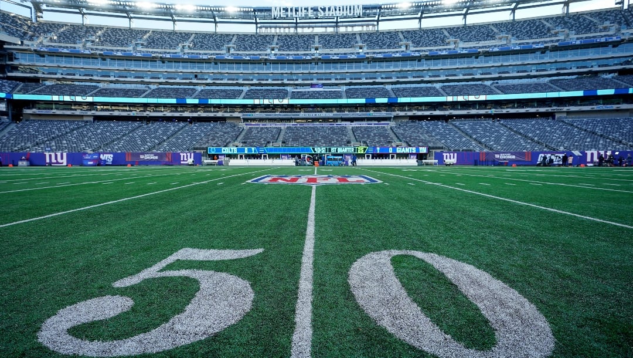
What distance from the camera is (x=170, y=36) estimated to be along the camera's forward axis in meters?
62.4

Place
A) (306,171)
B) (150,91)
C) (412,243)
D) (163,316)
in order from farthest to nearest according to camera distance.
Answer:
(150,91) → (306,171) → (412,243) → (163,316)

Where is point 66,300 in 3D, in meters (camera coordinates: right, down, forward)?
(-1.99, 0.97, 2.22)

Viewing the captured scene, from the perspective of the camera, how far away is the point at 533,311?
208 cm

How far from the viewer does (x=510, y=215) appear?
538 centimetres

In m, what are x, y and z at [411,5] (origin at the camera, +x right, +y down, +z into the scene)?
(20.33, -37.19, 59.72)

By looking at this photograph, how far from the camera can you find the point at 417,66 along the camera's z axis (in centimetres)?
5838

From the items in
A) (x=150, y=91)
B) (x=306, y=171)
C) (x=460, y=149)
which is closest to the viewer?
(x=306, y=171)

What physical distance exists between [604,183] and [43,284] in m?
17.1

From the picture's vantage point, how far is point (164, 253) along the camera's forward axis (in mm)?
3324

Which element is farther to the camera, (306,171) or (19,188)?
(306,171)

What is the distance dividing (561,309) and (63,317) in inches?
143

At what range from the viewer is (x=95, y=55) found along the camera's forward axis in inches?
2135

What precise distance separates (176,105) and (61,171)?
3491 cm

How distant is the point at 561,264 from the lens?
292 cm

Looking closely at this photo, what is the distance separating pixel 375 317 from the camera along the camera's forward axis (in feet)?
6.61

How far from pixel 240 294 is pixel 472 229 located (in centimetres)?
367

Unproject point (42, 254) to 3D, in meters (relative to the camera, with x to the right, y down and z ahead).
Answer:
(-3.20, 0.88, 3.25)

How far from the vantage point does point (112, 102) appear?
5009cm

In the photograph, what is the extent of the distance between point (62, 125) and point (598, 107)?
8594 centimetres

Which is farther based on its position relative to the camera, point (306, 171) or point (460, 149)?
point (460, 149)

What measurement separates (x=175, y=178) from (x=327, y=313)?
14433mm
